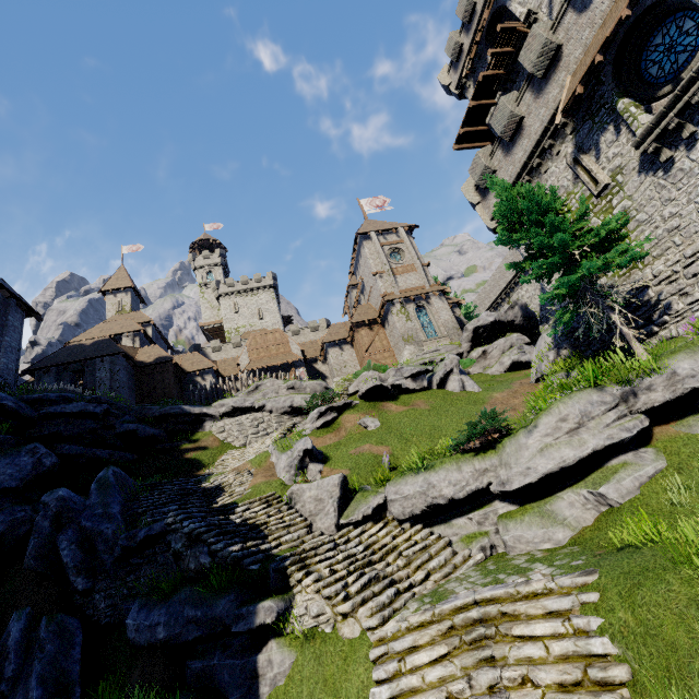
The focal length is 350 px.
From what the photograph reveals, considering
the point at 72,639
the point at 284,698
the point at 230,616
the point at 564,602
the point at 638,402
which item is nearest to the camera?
the point at 564,602

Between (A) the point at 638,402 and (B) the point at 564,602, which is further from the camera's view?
(A) the point at 638,402

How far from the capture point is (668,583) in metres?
4.60

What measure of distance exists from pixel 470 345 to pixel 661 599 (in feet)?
83.5

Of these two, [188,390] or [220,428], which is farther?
[188,390]

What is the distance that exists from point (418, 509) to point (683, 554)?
6528mm

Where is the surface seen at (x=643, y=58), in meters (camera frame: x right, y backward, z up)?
(11.47, -13.62, 11.34)

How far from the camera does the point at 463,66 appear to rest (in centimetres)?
2895

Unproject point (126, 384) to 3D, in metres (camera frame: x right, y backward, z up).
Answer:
(-18.61, -29.12, -2.96)

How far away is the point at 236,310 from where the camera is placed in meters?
61.8

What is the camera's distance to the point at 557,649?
16.5 ft

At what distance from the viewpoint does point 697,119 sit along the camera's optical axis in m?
11.9

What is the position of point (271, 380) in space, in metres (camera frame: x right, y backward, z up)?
(-6.13, -27.45, -2.45)

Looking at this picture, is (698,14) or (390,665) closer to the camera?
(390,665)

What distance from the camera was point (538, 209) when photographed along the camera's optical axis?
13.8 m

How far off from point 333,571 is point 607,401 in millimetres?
8184

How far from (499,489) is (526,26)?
95.8ft

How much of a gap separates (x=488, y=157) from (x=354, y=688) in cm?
2436

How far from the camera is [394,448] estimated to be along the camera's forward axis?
52.9ft

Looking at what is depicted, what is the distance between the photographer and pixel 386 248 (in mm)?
37406

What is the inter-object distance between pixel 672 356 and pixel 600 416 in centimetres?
227

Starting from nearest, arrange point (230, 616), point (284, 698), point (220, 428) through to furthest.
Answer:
point (284, 698), point (230, 616), point (220, 428)

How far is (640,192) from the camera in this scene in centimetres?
1398
